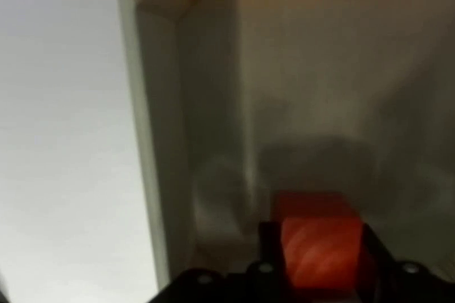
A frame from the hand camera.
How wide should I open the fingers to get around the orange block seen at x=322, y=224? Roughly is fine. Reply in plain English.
Somewhere near 0.03 metres.
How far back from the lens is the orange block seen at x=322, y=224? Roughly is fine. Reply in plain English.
Somewhere near 0.15 metres.
